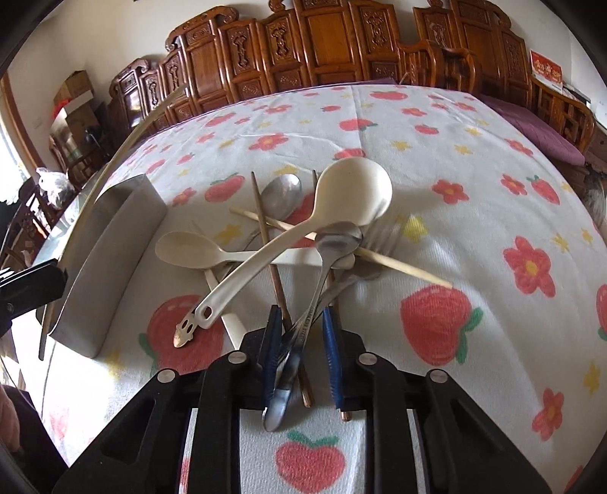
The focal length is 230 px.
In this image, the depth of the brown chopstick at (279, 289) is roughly 14.5 centimetres.
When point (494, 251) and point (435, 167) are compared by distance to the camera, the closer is point (494, 251).
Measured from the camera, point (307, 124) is 31.5 centimetres away.
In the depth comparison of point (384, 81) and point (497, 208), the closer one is point (497, 208).
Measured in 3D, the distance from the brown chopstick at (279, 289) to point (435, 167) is 19.4 centimetres.
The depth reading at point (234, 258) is 16.5 centimetres.
